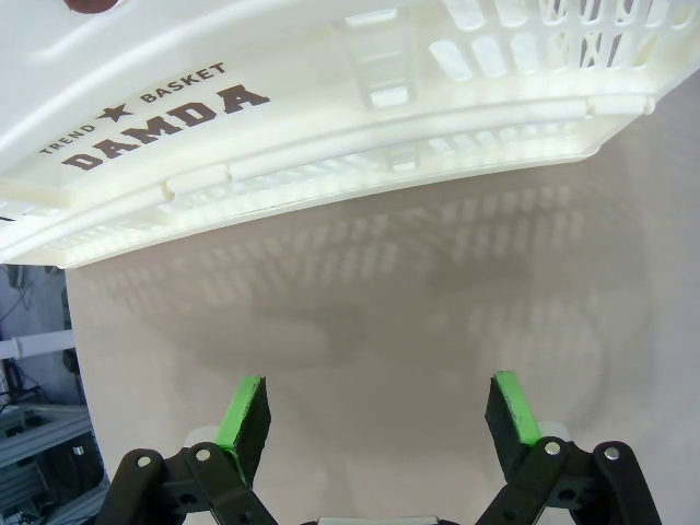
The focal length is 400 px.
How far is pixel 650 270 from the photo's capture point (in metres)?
0.186

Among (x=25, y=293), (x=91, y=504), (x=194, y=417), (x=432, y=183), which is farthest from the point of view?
(x=25, y=293)

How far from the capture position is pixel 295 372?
0.734 ft

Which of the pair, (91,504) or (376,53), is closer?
(376,53)

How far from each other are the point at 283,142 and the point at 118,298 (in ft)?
0.648

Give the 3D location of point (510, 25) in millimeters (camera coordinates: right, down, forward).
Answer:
(36, -54, 72)

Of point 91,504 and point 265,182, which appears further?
point 91,504

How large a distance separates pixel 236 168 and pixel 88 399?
24.9cm

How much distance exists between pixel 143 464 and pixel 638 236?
25.4 centimetres

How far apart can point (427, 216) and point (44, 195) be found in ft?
0.606

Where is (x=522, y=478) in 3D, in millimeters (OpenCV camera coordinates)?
(39, 47, 75)

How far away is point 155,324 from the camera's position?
24.2 centimetres

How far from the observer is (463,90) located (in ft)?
0.359

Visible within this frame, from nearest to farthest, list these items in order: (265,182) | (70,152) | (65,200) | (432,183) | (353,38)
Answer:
1. (353,38)
2. (70,152)
3. (65,200)
4. (265,182)
5. (432,183)

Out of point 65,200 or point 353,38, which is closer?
point 353,38

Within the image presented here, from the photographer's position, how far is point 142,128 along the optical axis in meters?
0.101

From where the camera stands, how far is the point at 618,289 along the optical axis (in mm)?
190

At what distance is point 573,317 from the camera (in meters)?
0.195

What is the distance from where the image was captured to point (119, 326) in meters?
0.248

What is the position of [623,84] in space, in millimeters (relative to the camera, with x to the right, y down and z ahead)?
(93, -62, 100)

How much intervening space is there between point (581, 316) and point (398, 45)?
18.1 centimetres

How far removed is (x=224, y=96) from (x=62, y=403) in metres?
1.754

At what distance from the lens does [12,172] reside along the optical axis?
9.4 cm
